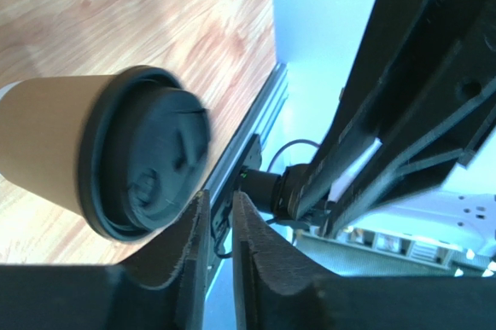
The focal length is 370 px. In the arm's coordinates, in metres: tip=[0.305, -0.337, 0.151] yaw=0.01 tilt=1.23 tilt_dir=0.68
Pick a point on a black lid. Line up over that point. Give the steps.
Black lid: at (148, 133)
Spot straight below the gripper: (142, 184)
Gap right in the picture ≈ 0.002 m
Gap up in the picture ≈ 0.022 m
Picture right, in the arm's axes = (cos(yaw), sin(yaw)) = (cos(0.01), sin(0.01)) = (1.000, 0.010)
Picture up, in the arm's axes = (-sin(yaw), cos(yaw)) = (-0.010, 1.000)
Move = gap right × picture right + gap up × picture up = 0.002 × (1.000, 0.010) + 0.022 × (-0.010, 1.000) = (0.002, 0.022) m
Target = tip + move = (0.305, -0.337) + (0.002, 0.022) = (0.307, -0.315) m
Length of the move = √(0.002² + 0.022²) = 0.022 m
Lined up to begin with (within 0.02 m)? 0.022 ≥ 0.02, so no
